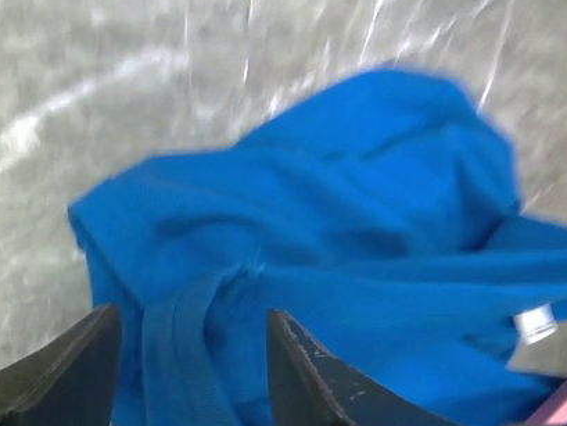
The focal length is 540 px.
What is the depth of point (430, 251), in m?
0.29
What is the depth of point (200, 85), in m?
0.28
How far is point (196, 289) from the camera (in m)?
0.22
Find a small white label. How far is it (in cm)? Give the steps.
Location: (535, 324)
Edges: (519, 332), (552, 315)
Span in pixels = sqrt((552 - 519)^2 + (332 - 315)^2) = 37 px
Real span: about 1.5 cm
Distance from the camera = focal length * real span / span in pixels = 540 * 1.5 / 37 = 21.9 cm
